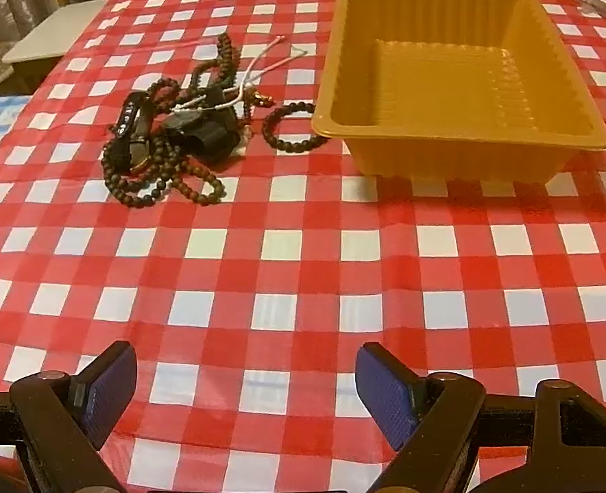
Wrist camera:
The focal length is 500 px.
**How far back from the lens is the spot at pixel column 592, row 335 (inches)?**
11.1 inches

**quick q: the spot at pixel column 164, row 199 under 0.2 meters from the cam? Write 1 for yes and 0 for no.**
0

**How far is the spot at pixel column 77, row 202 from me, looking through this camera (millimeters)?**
396 millimeters

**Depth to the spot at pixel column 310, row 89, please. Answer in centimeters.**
47.5 centimeters

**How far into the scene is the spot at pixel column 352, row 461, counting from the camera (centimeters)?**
25.3 centimeters

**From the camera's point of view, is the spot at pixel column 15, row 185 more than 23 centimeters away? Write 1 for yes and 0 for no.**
1

